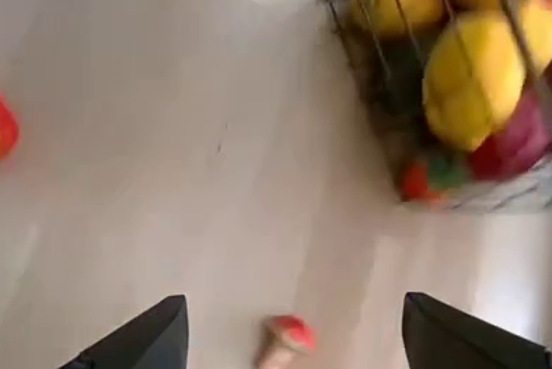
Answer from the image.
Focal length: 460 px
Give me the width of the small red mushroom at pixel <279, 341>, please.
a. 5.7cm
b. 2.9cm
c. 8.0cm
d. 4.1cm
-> b
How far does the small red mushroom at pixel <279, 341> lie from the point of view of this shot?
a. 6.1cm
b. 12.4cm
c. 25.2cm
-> c
